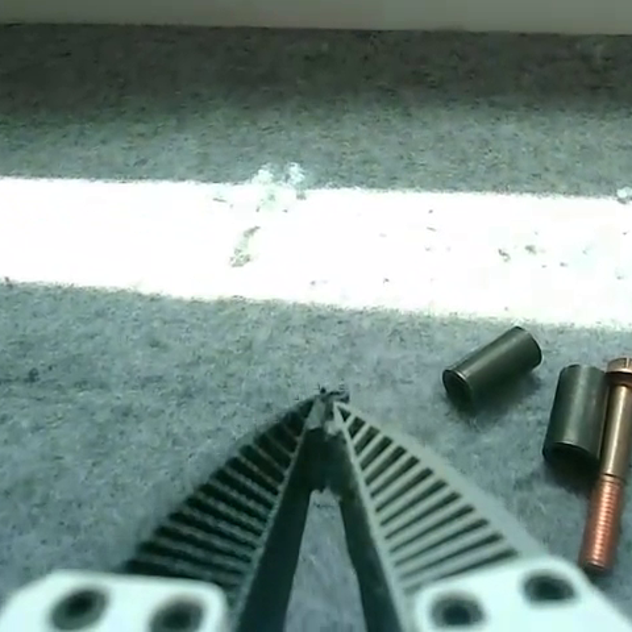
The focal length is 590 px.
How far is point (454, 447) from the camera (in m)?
0.210
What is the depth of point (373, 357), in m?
0.234
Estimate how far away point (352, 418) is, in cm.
11.6
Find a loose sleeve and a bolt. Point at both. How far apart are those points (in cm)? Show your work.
Loose sleeve: pixel (493, 368), depth ≈ 21.3 cm
Bolt: pixel (615, 454), depth ≈ 19.7 cm
Offset across the image ≈ 4.5 cm
Depth offset = 21.3 - 19.7 = 1.6 cm
Total distance = √(offset across the image² + depth offset²) = √(4.5² + 1.6²) = 4.8 cm
